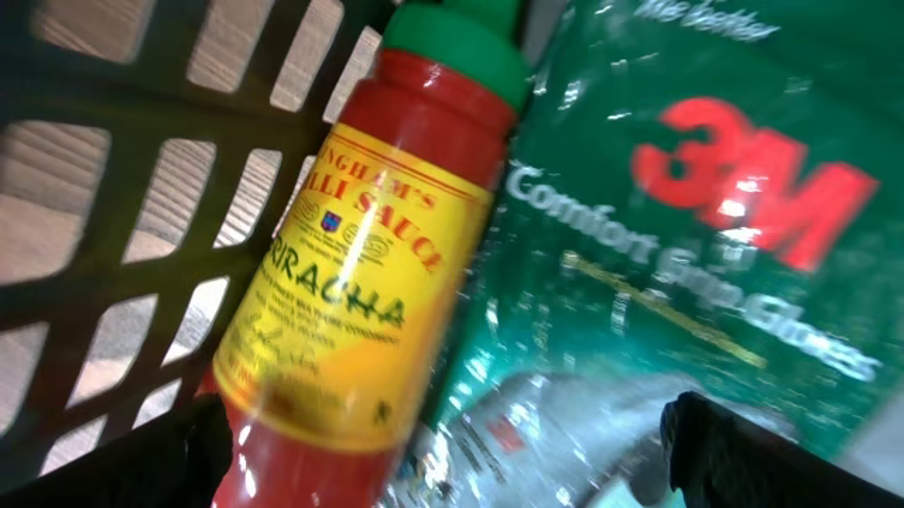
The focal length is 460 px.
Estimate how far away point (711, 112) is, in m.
0.12
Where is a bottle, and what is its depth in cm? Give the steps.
Pixel: (318, 374)
Opposite edges: (287, 218), (455, 292)
Size in pixels = √((455 − 287)² + (292 − 218)²) = 184 px
Actual size ≈ 4.5 cm
Distance = focal length × actual size / size in pixels = 460 × 4.5 / 184 = 11.2 cm
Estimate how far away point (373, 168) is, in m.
0.10
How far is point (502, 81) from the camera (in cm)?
10.8
